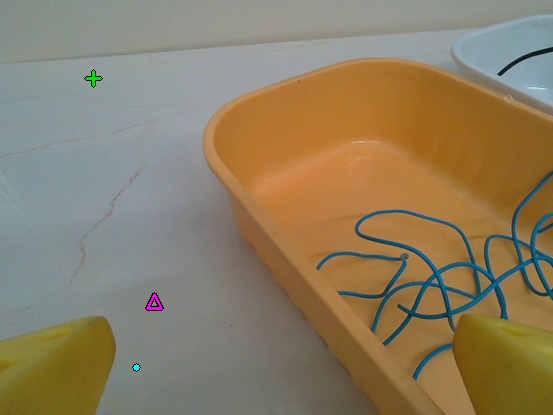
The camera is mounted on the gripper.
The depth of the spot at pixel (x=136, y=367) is 154mm.
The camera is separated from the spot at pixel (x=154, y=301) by 177mm.
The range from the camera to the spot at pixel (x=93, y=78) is 356mm.
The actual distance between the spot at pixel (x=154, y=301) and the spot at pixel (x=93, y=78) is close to 288mm.
